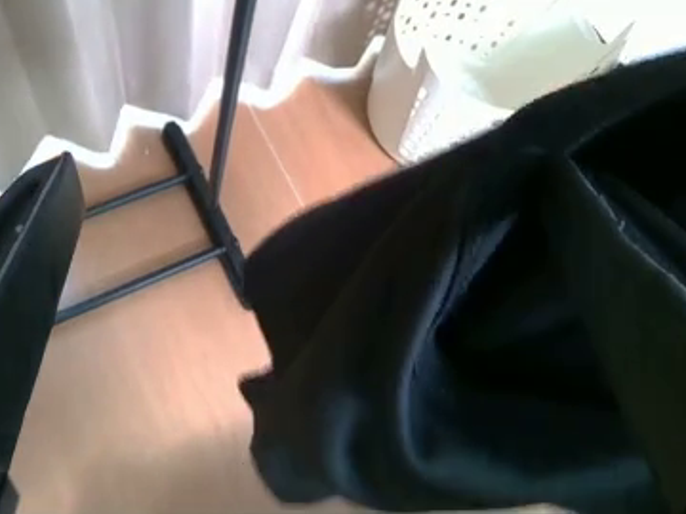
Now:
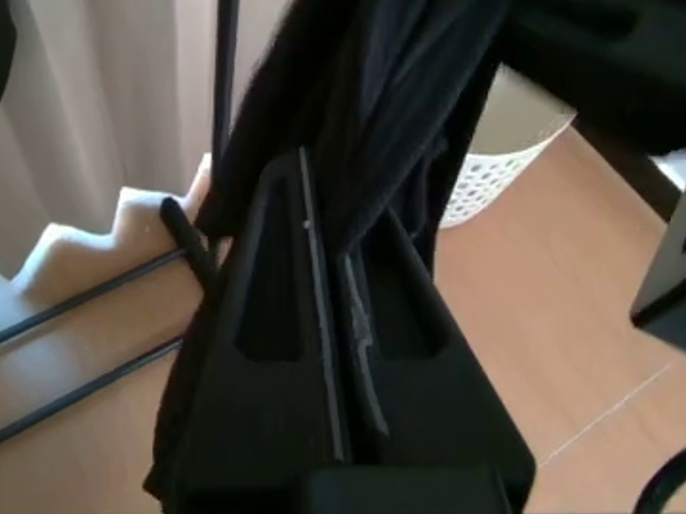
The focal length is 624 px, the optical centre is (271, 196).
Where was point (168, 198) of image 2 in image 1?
[171, 122]
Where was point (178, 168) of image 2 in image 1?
[184, 91]
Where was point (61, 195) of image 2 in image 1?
[61, 107]
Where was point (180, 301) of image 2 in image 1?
[176, 230]
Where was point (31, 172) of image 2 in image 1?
[30, 80]
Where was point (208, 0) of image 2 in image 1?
out of view
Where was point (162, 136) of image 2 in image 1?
[171, 54]
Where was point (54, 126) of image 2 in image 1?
[57, 33]
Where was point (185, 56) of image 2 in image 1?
out of view
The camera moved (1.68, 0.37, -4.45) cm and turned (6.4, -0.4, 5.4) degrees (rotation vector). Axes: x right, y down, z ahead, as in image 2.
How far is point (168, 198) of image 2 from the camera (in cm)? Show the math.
In image 1: (171, 122)
Lens distortion: small
Without the rotation = (171, 122) rotated by (-6.4, 0.4, -5.4) degrees = (173, 201)
Shift in x = 173 - 168 = 5 px, too small to triangulate
Depth by eye ≈ 130.2 cm
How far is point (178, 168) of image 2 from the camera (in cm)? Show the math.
In image 1: (184, 91)
Lens distortion: small
Without the rotation = (184, 91) rotated by (-6.4, 0.4, -5.4) degrees = (183, 170)
Shift in x = 183 - 178 = 5 px, too small to triangulate
Depth by eye ≈ 122.5 cm
